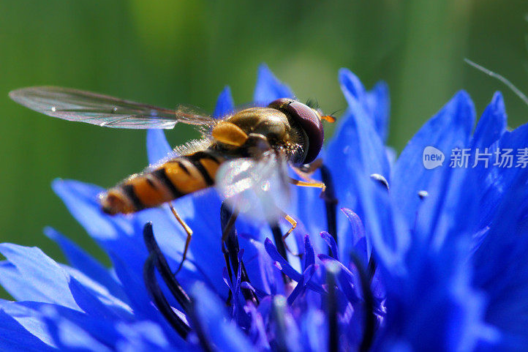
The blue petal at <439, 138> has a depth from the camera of 0.04 m.
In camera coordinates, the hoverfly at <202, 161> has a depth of 0.04 m.
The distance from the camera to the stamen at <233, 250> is 0.04 m.
